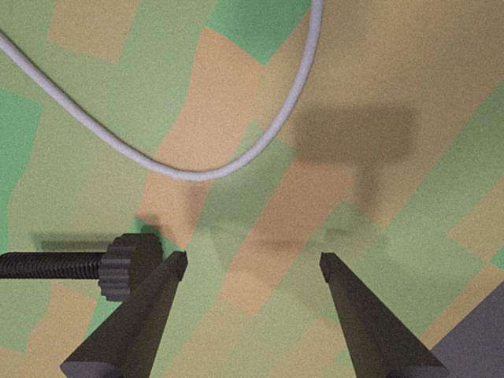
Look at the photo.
**Question:** What's the depth to the bolt? [centimetres]
**Answer:** 12.9 cm.

**Question:** Should the end effector go left or right so it's aligned with the bolt?
**Answer:** Left.

**Question:** How far must the end effector travel sideways and vertically to aim directly at the spot at 487,10? [centimetres]
**Answer:** Right: 14.2 cm, up: 13.8 cm.

